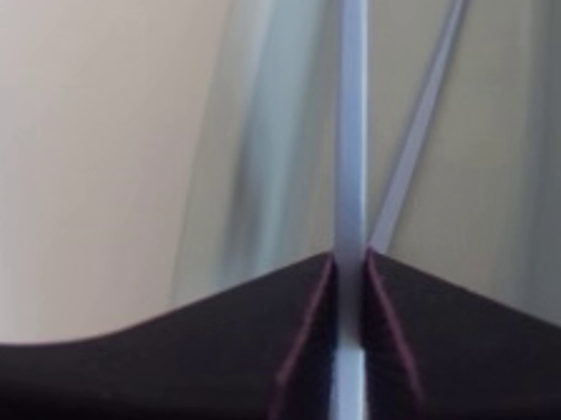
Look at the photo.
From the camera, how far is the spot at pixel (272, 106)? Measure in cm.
13.3 cm
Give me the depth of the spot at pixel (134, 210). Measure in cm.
17.4 cm
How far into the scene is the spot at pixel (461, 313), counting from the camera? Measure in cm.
6.7 cm
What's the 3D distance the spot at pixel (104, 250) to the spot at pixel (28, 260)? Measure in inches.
1.2 in
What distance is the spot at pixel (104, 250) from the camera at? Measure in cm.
17.4 cm
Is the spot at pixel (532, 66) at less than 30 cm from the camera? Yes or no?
yes
